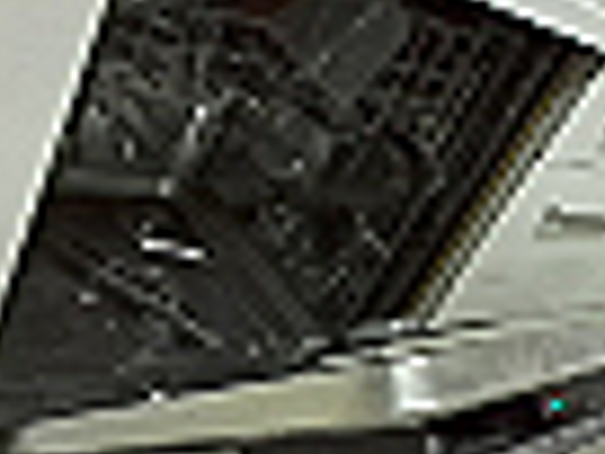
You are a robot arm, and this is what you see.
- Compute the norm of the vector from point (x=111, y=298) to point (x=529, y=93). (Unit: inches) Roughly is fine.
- The distance is about 28 in.
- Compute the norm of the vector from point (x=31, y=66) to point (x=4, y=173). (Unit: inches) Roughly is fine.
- The distance is about 4 in.
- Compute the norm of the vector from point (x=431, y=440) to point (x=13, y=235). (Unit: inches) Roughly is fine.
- The distance is about 17 in.
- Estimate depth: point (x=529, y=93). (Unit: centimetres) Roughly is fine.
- Roughly 100 cm.
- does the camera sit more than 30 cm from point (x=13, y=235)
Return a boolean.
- True
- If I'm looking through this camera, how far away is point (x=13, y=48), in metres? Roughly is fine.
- It's about 0.63 m away.
